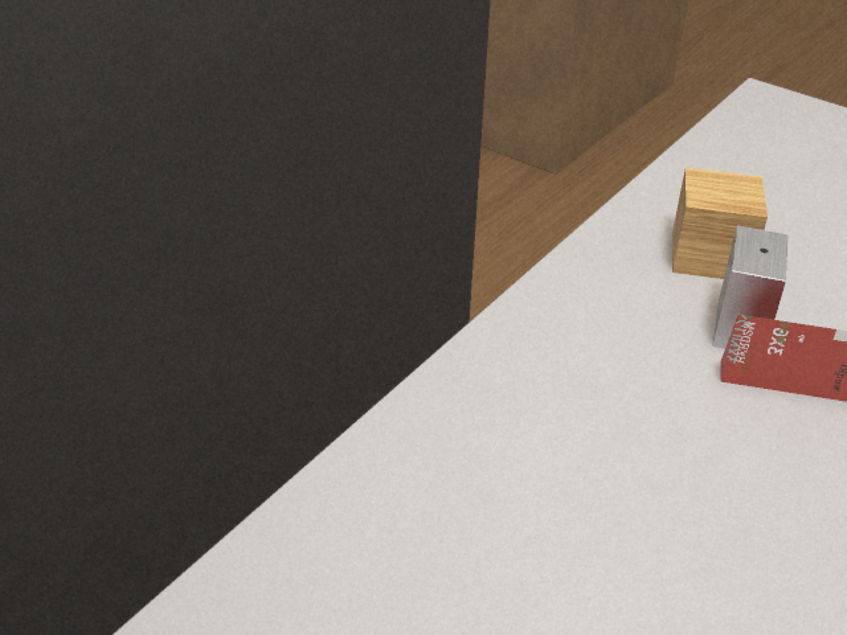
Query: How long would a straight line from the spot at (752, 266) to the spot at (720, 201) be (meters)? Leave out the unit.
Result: 0.097
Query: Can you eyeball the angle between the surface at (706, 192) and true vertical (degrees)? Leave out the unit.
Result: 90
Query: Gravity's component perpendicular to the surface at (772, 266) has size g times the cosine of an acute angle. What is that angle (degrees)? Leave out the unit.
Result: 0
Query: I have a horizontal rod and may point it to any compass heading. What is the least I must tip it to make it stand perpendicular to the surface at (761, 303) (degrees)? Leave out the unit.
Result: 0
